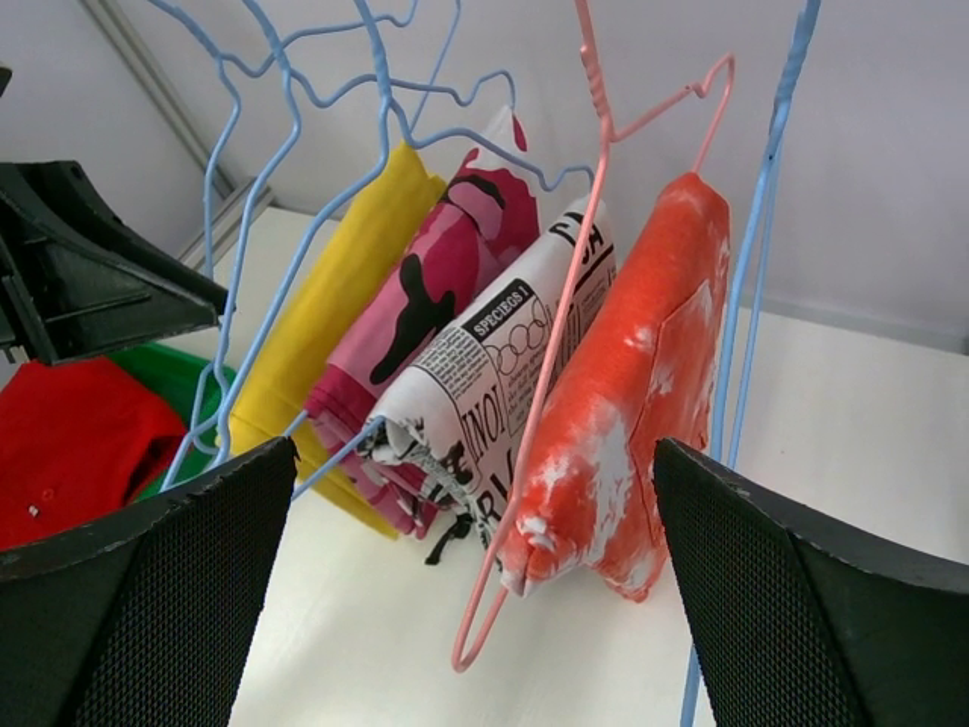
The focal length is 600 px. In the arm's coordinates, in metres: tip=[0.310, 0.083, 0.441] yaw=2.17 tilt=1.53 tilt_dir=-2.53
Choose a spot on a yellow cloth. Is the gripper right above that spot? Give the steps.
Yellow cloth: pixel (388, 211)
Going straight down, the gripper lands at: (577, 704)
Error right in the image ≈ -0.097 m
Error up in the image ≈ 0.294 m
Image right, in the arm's axes = (cos(yaw), sin(yaw)) = (cos(2.17), sin(2.17)) = (-0.564, 0.826)
Image up, in the arm's axes = (-sin(yaw), cos(yaw)) = (-0.826, -0.564)
Move = error right × image right + error up × image up = -0.097 × (-0.564, 0.826) + 0.294 × (-0.826, -0.564) = (-0.188, -0.246) m
New position = tip + move = (0.310, 0.083) + (-0.188, -0.246) = (0.122, -0.163) m
Length of the move = √((-0.188)² + (-0.246)²) = 0.310 m
Lined up (within 0.02 m)? 0.310 ≥ 0.02, so no
